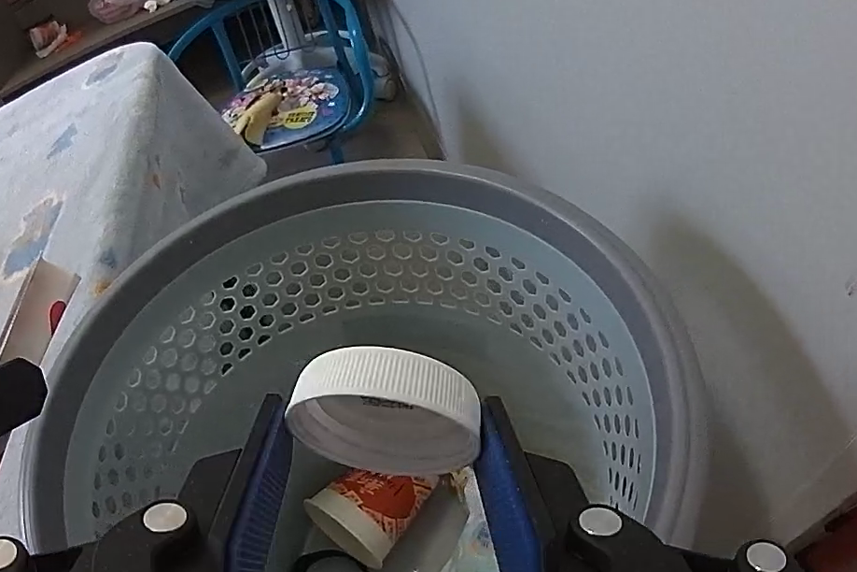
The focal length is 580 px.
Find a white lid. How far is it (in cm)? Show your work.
Location: (389, 410)
Endpoints: (293, 393), (479, 427)
Size in pixels = sqrt((479 - 293)^2 + (427 - 393)^2) = 189 px
Real size ≈ 3.6 cm
Depth = focal length * real size / size in pixels = 580 * 3.6 / 189 = 11.0 cm
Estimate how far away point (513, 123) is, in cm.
51.1
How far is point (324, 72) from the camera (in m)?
1.002
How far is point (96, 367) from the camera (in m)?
0.241
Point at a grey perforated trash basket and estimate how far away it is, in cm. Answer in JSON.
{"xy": [467, 267], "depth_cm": 28.8}
